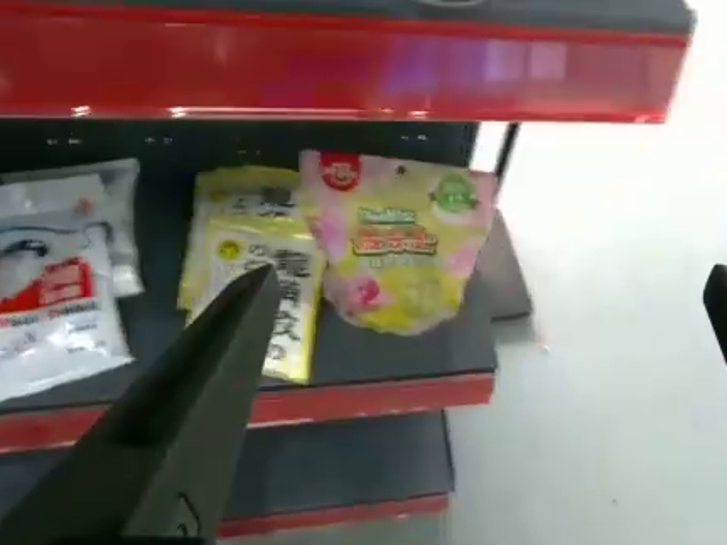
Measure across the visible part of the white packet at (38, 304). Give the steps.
Physical size ≈ 21.3 cm
Opposite edges: (18, 184), (52, 386)
Apparent size = sqrt((52 - 18)^2 + (386 - 184)^2) = 205 px
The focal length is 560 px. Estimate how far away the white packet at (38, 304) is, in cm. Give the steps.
Depth = focal length * physical size / apparent size = 560 * 21.3 / 205 = 58.2 cm
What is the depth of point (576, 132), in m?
1.54
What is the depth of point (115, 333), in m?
0.56
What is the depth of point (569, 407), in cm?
119.1
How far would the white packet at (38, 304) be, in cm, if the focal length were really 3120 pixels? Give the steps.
Depth = focal length * physical size / apparent size = 3120 * 21.3 / 205 = 324.2 cm
